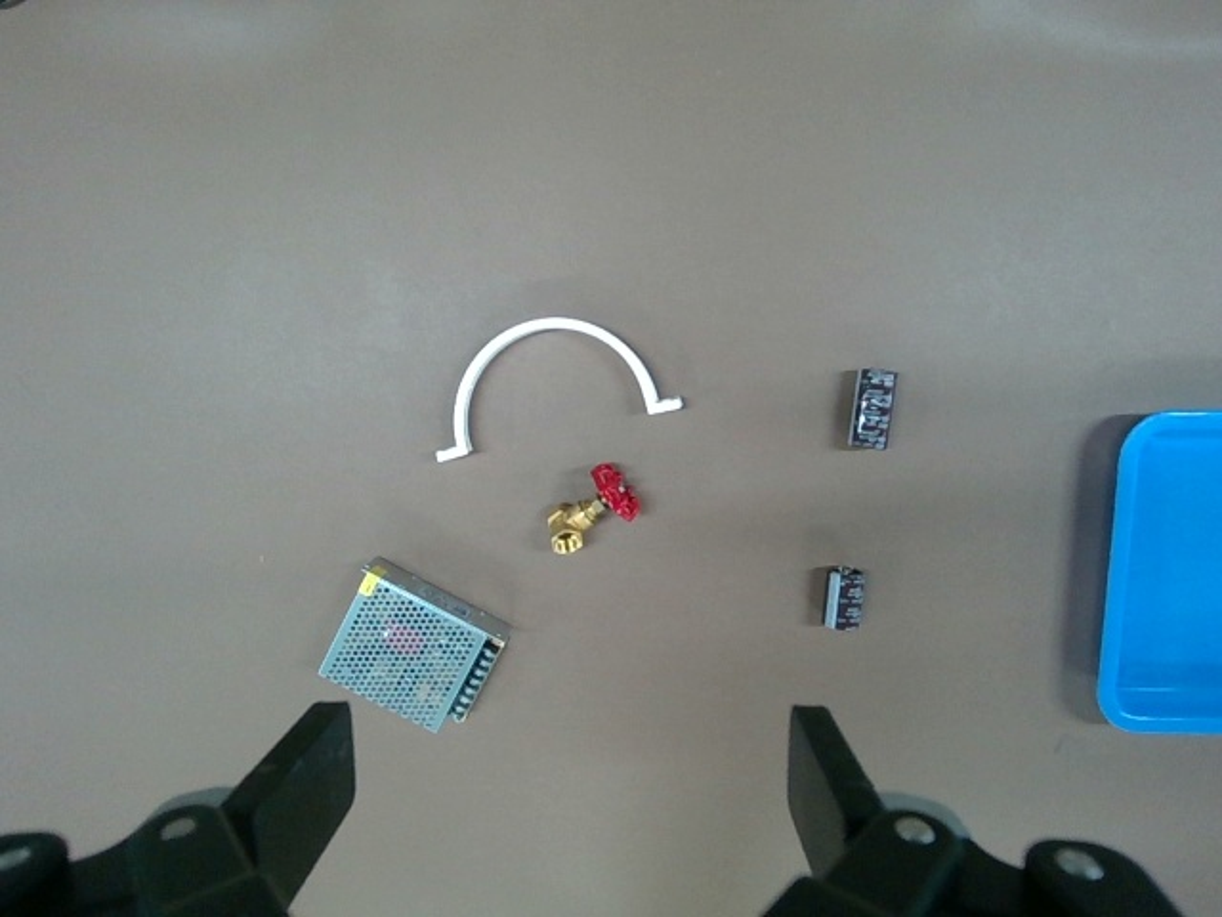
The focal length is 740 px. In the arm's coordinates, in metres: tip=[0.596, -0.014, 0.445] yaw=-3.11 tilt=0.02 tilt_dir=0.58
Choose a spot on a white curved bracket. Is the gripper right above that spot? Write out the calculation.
White curved bracket: at (655, 405)
Going straight down, the gripper lands at: (615, 494)
Offset right in the image: about 0.033 m
Offset up in the image: about 0.067 m
Image right, in the arm's axes = (cos(yaw), sin(yaw)) = (cos(-3.11), sin(-3.11)) = (-1.000, -0.032)
Image up, in the arm's axes = (-sin(yaw), cos(yaw)) = (0.032, -1.000)
Move = offset right * image right + offset up * image up = 0.033 * (-1.000, -0.032) + 0.067 * (0.032, -1.000) = (-0.031, -0.068) m
New position = tip + move = (0.596, -0.014) + (-0.031, -0.068) = (0.565, -0.082) m
Distance to move = sqrt((-0.031)^2 + (-0.068)^2) = 0.075 m
Lined up (within 0.02 m)? 0.075 >= 0.02, so no
